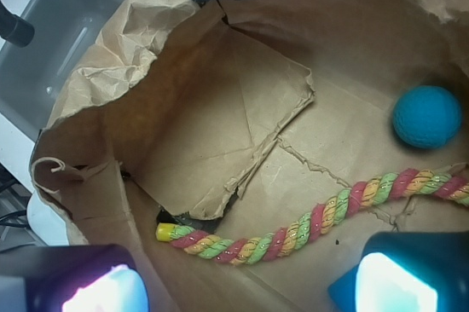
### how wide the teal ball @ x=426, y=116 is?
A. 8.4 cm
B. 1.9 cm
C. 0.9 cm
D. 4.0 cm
D. 4.0 cm

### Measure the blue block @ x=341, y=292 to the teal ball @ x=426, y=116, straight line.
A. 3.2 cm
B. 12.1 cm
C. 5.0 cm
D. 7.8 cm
B. 12.1 cm

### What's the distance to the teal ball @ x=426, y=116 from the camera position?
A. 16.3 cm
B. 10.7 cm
A. 16.3 cm

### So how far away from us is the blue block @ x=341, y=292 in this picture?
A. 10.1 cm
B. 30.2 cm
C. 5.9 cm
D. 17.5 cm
D. 17.5 cm

